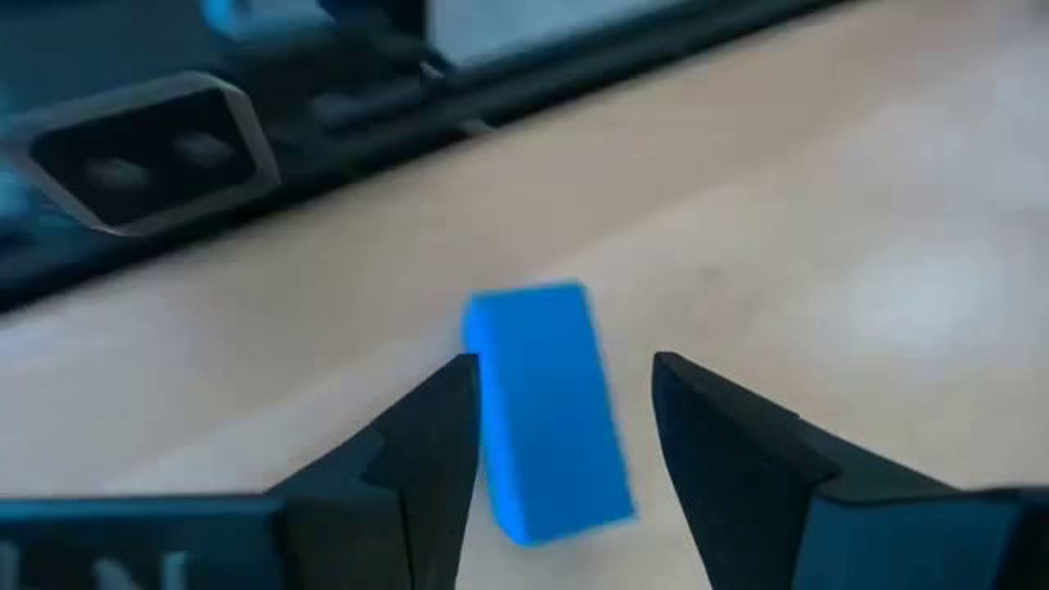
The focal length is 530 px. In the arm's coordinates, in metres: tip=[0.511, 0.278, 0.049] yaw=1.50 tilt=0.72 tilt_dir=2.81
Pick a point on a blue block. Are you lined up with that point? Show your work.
Blue block: pixel (559, 489)
Where the gripper would land if lowered straight down: (560, 389)
Error right in the picture ≈ -0.002 m
Error up in the picture ≈ -0.021 m
Picture right, in the arm's axes = (cos(yaw), sin(yaw)) = (cos(1.50), sin(1.50)) = (0.071, 0.997)
Picture up, in the arm's axes = (-sin(yaw), cos(yaw)) = (-0.997, 0.071)
Move = error right × picture right + error up × picture up = -0.002 × (0.071, 0.997) + (-0.021) × (-0.997, 0.071) = (0.021, -0.003) m
New position = tip + move = (0.511, 0.278) + (0.021, -0.003) = (0.532, 0.275) m
Length of the move = √(0.021² + (-0.003)²) = 0.021 m
Lined up (within 0.02 m)? 0.021 ≥ 0.02, so no
